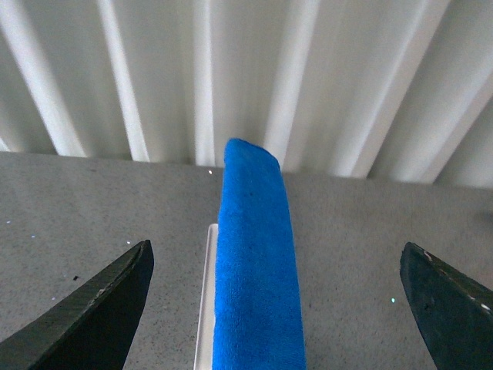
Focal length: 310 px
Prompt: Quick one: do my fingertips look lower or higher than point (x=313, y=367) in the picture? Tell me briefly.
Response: In the picture, the fingertips appear higher than point (x=313, y=367).

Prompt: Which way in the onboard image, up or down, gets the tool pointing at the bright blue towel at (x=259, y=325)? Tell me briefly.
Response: Direction: down.

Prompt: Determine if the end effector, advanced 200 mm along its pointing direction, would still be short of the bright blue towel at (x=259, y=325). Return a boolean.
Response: False

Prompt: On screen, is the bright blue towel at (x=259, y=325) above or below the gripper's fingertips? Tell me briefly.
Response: In the picture, the bright blue towel at (x=259, y=325) is below the gripper's fingertips.

